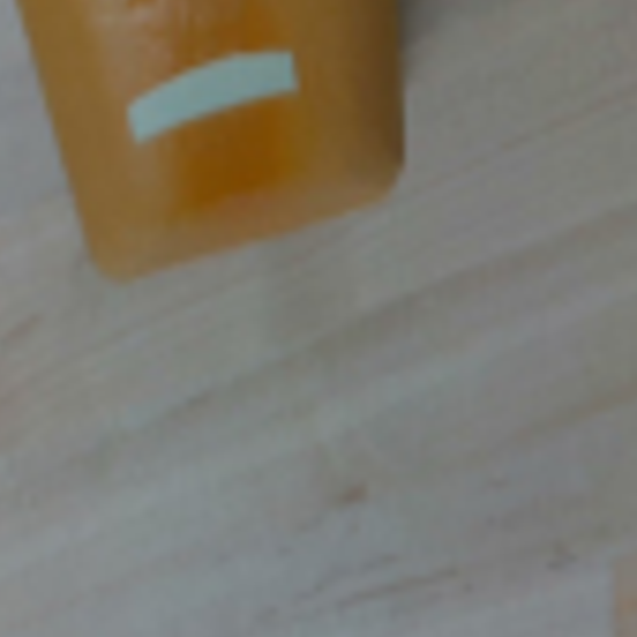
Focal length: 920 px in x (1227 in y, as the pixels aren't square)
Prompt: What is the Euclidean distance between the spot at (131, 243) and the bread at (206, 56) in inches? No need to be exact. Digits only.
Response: 1

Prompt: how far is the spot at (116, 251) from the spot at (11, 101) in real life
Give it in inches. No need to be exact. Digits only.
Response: 1

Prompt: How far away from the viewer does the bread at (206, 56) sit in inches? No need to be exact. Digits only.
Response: 4

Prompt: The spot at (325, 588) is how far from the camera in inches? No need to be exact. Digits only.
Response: 8

